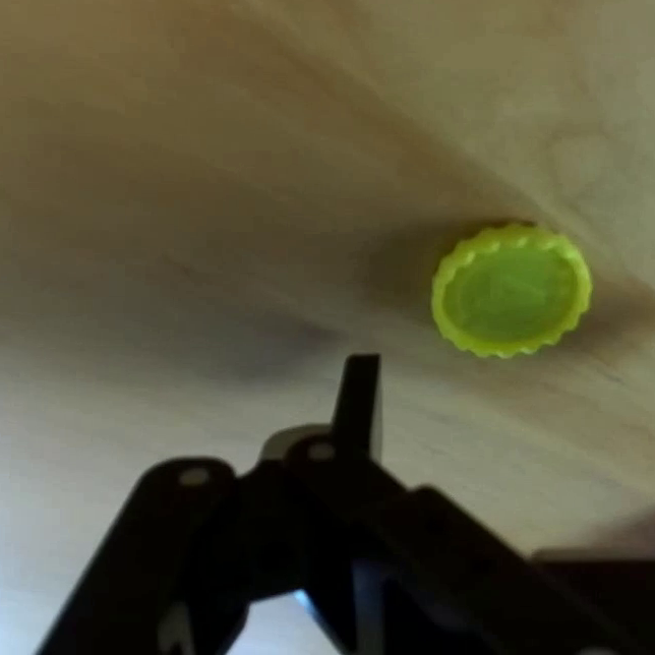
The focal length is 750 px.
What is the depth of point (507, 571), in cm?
8.4
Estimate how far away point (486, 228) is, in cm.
14.4
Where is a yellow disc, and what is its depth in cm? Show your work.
Pixel: (511, 291)
Edge pixels: (430, 305), (591, 276)
Apparent span = sqrt((591 - 430)**2 + (305 - 276)**2) = 164 px
Real span ~ 3.3 cm
Depth = focal length * real span / apparent span = 750 * 3.3 / 164 = 15.1 cm
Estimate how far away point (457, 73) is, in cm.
12.2
